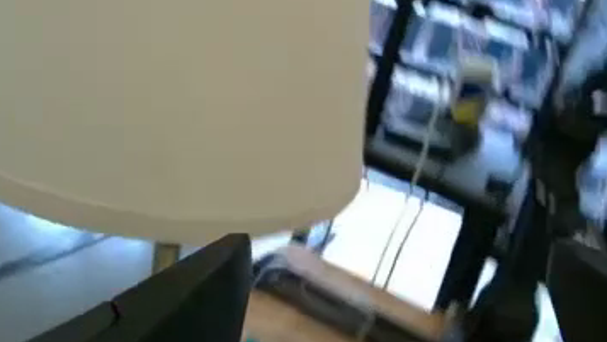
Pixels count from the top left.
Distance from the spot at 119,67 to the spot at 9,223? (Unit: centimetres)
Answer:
Approximately 261.0 cm
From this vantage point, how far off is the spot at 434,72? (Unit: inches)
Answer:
Approximately 54.1 in
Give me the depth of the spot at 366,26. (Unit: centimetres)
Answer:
Approximately 32.3 cm
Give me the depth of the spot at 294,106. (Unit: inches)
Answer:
Approximately 11.6 in
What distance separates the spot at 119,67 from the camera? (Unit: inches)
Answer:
Approximately 10.4 in
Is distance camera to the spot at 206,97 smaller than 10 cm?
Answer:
No
